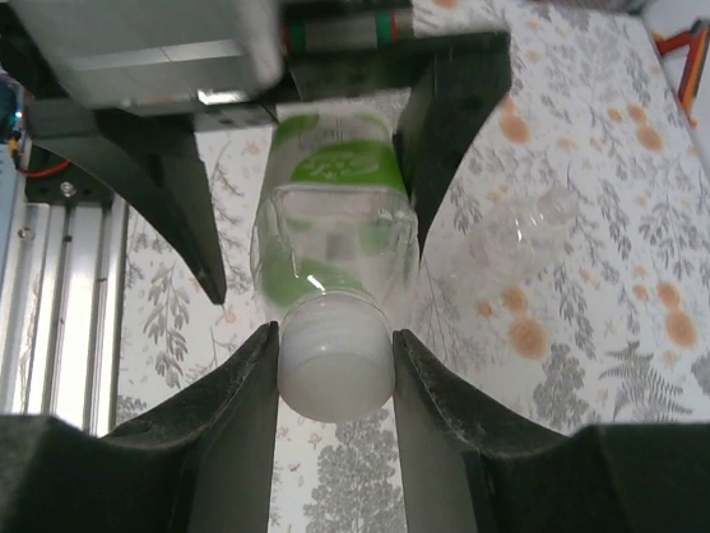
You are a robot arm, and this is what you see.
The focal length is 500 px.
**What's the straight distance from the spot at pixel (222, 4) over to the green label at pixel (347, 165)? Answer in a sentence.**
Going straight from the spot at pixel (222, 4) to the green label at pixel (347, 165) covers 3.7 inches.

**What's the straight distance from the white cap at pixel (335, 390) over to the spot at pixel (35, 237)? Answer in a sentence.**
Going straight from the white cap at pixel (335, 390) to the spot at pixel (35, 237) covers 15.6 inches.

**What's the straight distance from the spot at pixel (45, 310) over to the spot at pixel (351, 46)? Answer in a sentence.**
Going straight from the spot at pixel (45, 310) to the spot at pixel (351, 46) covers 14.8 inches.

